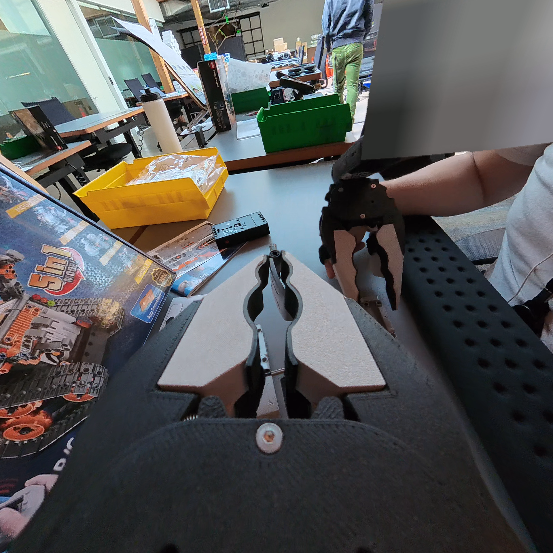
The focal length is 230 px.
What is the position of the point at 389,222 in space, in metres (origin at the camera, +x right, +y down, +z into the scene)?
(0.136, -0.065, 0.280)

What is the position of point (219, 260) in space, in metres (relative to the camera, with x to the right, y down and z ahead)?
(-0.104, -0.029, 0.422)

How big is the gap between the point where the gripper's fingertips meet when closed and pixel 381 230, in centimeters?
18.3

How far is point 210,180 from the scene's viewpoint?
536 mm

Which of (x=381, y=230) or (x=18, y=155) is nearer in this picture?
(x=381, y=230)

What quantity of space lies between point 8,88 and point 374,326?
19.356 feet

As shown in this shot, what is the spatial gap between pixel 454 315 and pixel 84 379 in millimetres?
379

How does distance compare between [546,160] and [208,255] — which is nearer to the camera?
[546,160]

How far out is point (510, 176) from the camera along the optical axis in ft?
1.106

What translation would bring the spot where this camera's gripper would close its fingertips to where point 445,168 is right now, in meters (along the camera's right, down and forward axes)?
(0.267, -0.156, 0.213)

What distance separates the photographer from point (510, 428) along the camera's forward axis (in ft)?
0.588

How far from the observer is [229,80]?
4.363 ft

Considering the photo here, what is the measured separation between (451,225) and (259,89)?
58.09 inches

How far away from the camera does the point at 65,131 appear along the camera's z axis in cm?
187.1

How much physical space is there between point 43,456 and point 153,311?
155 mm

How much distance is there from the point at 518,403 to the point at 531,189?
0.233 m

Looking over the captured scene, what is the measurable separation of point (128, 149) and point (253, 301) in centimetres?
339.9

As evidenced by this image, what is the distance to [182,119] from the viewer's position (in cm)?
477.8

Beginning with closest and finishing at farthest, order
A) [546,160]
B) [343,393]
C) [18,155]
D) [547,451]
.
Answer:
[343,393]
[547,451]
[546,160]
[18,155]

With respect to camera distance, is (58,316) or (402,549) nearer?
(402,549)

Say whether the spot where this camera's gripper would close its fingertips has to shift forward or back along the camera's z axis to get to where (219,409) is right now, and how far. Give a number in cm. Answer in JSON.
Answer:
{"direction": "back", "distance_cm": 9.4}

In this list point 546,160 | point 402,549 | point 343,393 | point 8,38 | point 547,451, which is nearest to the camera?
point 402,549

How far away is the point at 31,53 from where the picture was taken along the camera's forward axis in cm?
376.4

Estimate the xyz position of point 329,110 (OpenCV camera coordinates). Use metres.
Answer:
(0.159, -0.494, 0.691)

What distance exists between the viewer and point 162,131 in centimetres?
81.0

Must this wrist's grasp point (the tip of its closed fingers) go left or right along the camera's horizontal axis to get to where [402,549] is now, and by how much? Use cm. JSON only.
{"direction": "right", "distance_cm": 2.1}

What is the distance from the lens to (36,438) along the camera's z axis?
18.1 centimetres
